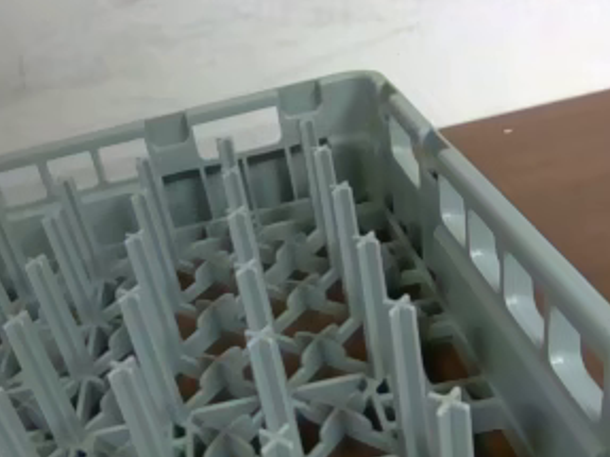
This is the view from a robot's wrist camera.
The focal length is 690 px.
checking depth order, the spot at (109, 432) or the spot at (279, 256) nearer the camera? spot at (109, 432)
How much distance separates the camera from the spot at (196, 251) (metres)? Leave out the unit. 0.484
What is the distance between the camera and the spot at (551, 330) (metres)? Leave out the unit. 0.254
